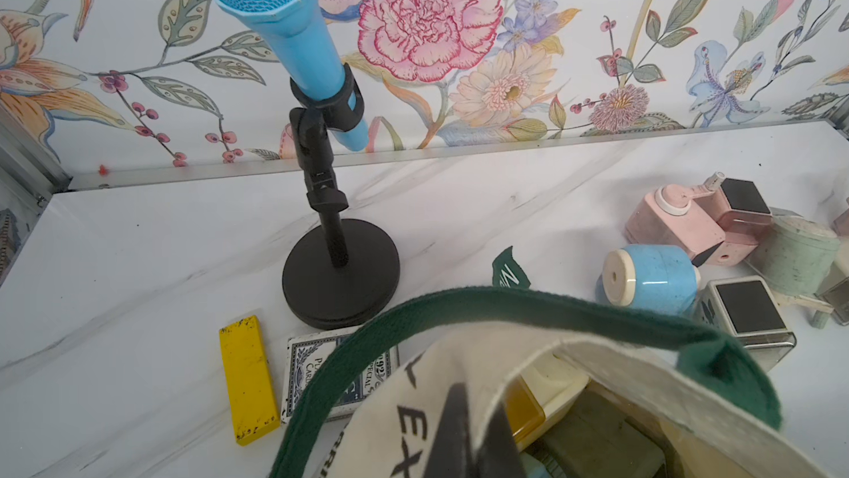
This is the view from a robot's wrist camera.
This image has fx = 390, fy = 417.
Query: length the yellow bar please
Result: 91 millimeters
Query: Depth of the yellow bar from the viewer?
Result: 297 millimeters
